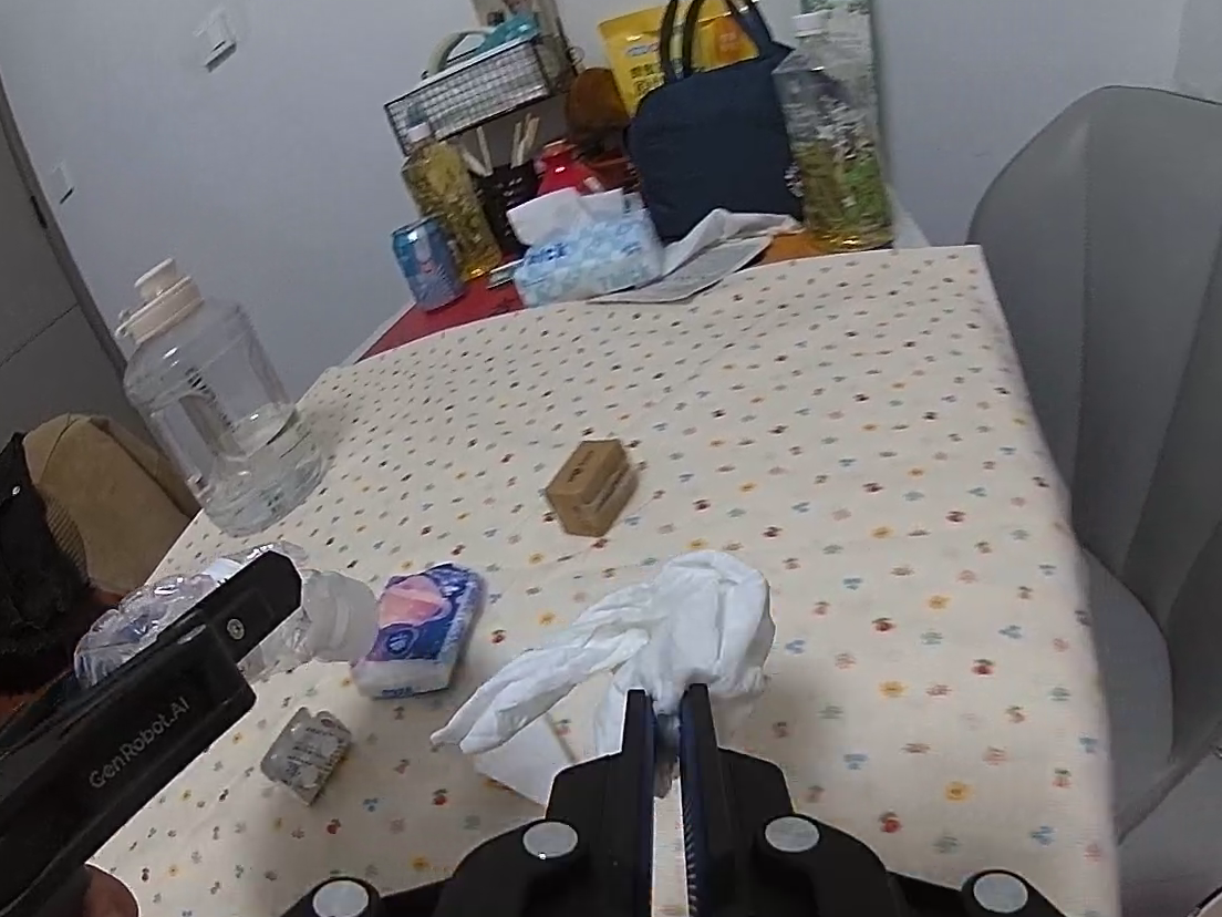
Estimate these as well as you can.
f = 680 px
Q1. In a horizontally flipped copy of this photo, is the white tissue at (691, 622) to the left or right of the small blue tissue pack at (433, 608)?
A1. left

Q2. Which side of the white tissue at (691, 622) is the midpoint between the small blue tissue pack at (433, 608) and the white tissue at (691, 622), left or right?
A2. left

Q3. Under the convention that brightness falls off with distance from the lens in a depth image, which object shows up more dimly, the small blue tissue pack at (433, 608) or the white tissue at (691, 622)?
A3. the small blue tissue pack

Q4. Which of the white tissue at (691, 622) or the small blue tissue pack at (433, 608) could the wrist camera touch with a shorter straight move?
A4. the white tissue

